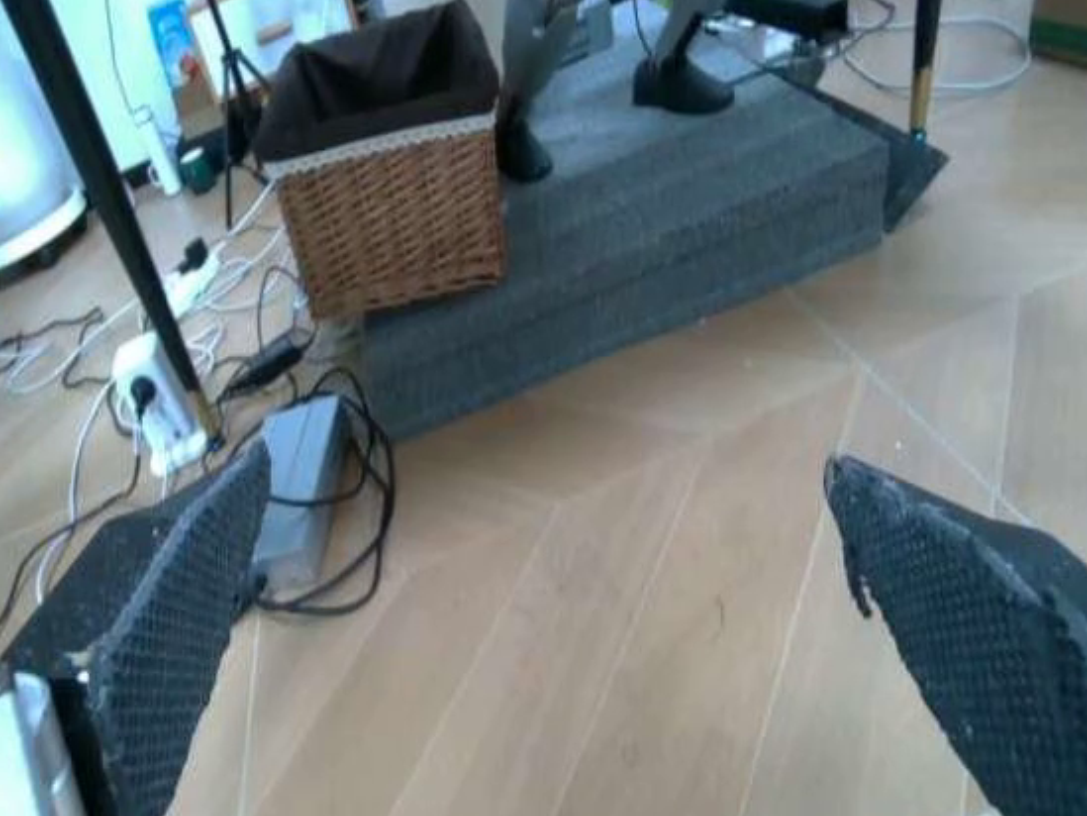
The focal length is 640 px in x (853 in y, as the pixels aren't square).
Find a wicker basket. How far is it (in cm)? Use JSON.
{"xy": [393, 214], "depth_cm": 86.5}
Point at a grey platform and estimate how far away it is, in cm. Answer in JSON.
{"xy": [670, 218], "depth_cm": 90.9}
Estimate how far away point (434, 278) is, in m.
0.92
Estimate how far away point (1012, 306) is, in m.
0.78
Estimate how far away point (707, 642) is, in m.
0.62
